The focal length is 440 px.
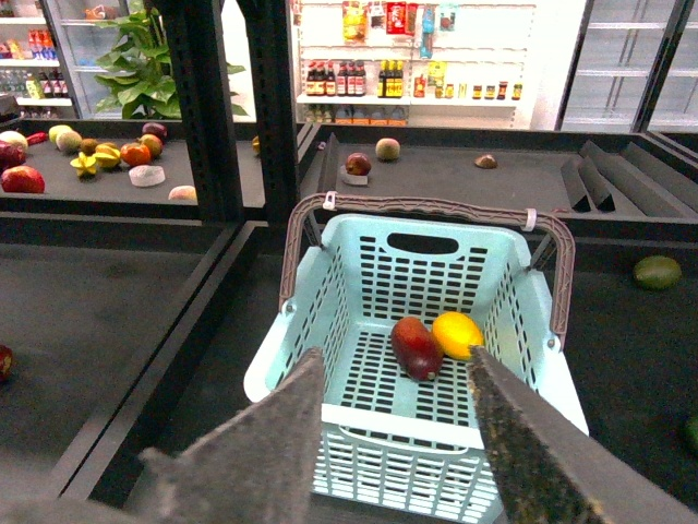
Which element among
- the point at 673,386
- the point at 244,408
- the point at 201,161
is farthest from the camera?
the point at 201,161

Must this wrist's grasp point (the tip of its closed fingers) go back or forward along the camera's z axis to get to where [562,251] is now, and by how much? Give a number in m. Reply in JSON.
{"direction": "forward", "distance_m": 0.318}

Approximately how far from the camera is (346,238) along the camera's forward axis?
67.2cm

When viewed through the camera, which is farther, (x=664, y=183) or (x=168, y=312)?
(x=664, y=183)

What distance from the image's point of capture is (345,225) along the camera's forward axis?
663 mm

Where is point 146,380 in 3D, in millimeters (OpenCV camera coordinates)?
(-264, 147, 567)

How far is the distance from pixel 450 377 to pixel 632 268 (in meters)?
0.52

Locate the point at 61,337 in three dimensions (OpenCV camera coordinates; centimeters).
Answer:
(-48.5, 11.8, 73.0)

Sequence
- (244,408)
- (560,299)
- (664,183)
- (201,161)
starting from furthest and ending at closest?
(664,183)
(201,161)
(560,299)
(244,408)

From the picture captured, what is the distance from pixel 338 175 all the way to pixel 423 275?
30.46 inches

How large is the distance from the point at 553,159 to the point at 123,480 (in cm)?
170.6

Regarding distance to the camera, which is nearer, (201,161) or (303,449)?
(303,449)

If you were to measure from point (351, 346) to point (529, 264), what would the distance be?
11.96 inches

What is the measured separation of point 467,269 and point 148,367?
1.566ft

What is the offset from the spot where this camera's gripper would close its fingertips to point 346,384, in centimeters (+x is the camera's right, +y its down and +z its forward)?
(-1.2, 15.0, 53.6)

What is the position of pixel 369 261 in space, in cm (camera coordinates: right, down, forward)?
(3.3, -1.0, 69.2)

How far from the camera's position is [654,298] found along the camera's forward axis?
2.726ft

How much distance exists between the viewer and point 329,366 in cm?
61.9

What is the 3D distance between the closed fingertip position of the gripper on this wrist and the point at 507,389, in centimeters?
2.7

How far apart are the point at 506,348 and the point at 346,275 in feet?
0.88

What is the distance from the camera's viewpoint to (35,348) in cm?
70.9

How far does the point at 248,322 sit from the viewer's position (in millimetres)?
755

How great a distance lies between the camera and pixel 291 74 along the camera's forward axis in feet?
2.74

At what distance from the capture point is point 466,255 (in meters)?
0.65

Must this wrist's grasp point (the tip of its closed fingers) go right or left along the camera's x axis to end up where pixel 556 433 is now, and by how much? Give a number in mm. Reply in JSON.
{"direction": "right", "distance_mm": 30}

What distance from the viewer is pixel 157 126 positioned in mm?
1665
